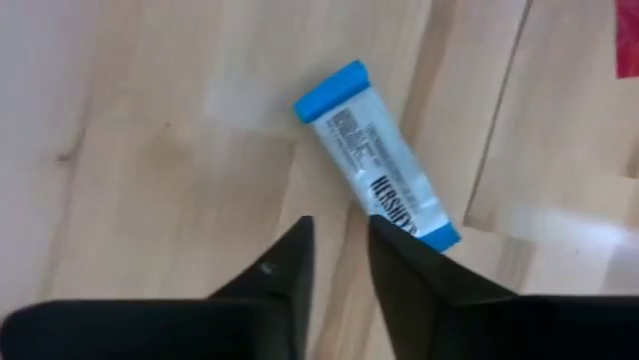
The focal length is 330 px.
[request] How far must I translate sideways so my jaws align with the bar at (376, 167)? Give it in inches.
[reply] Should be 0.6 inches to the right.
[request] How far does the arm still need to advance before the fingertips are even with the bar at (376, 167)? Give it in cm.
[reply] Still 3.8 centimeters.
